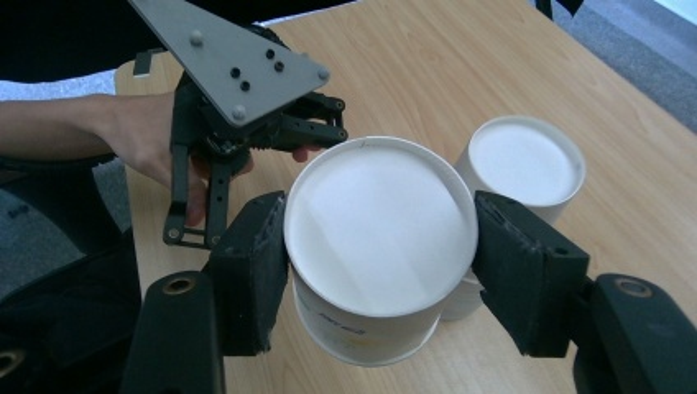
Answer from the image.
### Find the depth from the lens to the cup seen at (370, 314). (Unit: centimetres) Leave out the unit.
8.1

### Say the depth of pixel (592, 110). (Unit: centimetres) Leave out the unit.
42.3

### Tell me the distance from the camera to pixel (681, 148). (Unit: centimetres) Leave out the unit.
39.1

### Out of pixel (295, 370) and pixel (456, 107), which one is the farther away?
pixel (456, 107)

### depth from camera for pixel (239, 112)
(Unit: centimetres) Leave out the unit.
15.8

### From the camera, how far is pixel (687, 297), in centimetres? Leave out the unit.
30.6

